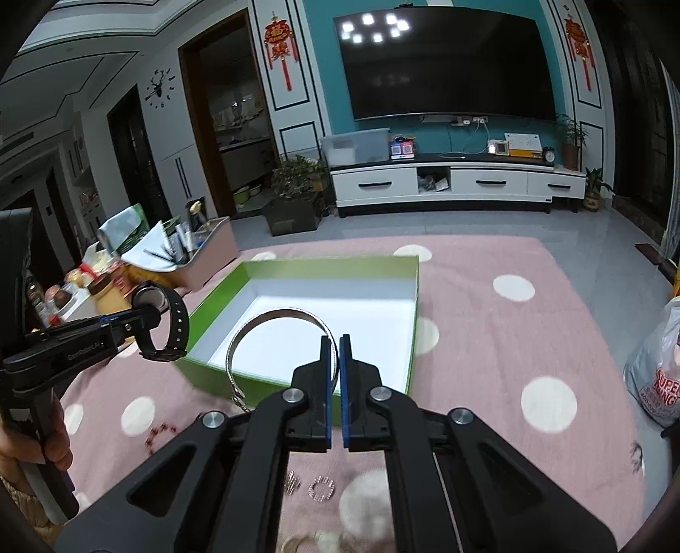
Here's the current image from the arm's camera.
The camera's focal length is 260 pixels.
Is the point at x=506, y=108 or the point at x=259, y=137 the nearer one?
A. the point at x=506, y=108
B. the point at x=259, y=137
A.
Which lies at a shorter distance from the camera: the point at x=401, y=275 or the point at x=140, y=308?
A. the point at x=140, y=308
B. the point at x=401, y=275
A.
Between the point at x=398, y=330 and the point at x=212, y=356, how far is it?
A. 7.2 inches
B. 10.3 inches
B.
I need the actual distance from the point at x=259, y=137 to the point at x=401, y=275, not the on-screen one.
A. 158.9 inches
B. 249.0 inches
A.
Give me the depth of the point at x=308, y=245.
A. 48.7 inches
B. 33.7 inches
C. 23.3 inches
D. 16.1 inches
C.
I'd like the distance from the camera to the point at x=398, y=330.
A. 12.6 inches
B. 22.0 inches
A.
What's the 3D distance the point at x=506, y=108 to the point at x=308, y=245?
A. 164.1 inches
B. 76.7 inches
B.
